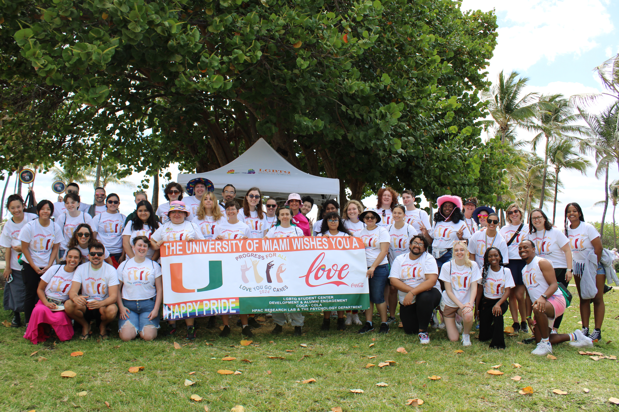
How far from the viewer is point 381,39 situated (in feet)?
31.3

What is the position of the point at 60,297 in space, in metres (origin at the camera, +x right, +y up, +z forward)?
(-3.16, -1.16, 5.67)

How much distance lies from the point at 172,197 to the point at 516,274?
530cm

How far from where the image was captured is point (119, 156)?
11.4 metres

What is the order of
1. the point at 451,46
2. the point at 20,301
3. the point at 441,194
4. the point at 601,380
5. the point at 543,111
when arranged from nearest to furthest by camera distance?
the point at 601,380 → the point at 20,301 → the point at 441,194 → the point at 451,46 → the point at 543,111

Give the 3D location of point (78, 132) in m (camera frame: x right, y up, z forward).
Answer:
(-5.63, 1.81, 10.89)

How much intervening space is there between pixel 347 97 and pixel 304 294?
14.1 ft

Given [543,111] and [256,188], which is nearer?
[256,188]

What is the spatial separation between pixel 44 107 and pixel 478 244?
9578 millimetres

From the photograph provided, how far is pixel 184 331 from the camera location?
625cm

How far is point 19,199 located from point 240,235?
3.22m

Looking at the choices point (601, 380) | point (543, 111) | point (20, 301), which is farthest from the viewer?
point (543, 111)

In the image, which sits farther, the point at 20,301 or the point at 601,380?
the point at 20,301

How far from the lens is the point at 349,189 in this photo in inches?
638

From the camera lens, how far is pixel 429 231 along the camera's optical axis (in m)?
7.00

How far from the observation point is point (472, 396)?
3.99 meters

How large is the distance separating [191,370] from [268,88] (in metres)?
5.48

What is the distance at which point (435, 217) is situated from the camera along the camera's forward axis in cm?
702

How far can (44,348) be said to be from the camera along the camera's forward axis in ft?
17.3

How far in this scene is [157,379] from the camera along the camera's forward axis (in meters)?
4.27

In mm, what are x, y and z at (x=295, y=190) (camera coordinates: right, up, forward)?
(-280, 321, 9219)

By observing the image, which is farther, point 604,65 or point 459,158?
point 604,65

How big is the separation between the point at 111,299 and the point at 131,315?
0.32m
